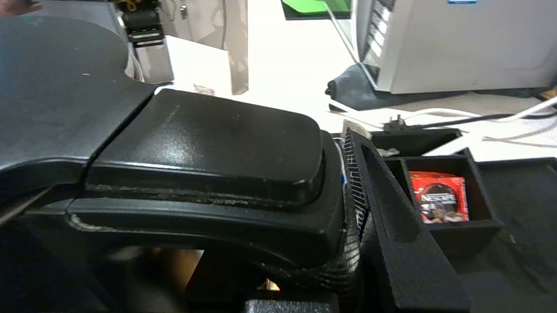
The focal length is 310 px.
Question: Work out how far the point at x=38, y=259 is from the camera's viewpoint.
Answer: Somewhere near 7 cm.

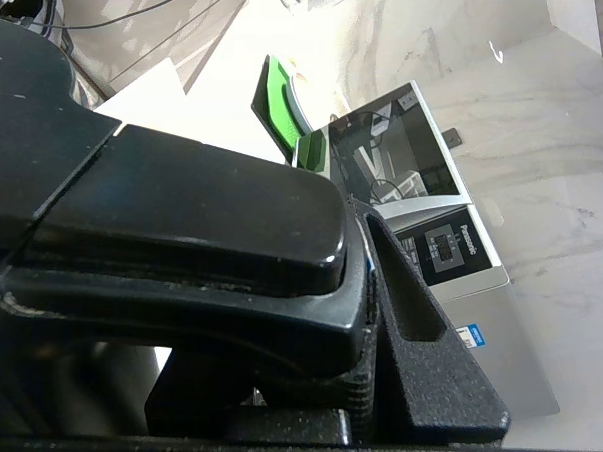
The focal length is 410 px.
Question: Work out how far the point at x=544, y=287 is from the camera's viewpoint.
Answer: Somewhere near 79 cm.

